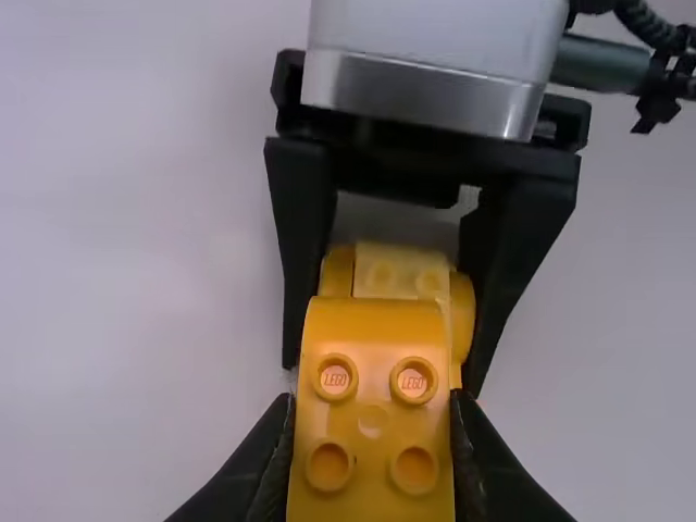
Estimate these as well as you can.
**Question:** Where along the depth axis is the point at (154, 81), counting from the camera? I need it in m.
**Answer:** Somewhere near 0.240 meters.

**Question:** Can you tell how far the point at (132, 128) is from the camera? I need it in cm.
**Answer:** 22.0 centimeters or so.

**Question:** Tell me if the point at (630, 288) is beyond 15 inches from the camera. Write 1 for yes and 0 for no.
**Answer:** 0

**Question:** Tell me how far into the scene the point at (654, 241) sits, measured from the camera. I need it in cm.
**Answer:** Roughly 21.1 centimeters from the viewpoint.

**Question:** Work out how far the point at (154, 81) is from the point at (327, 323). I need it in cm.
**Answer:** Straight line: 21.5 centimeters.

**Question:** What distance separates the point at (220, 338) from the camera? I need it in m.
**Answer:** 0.168 meters from the camera.

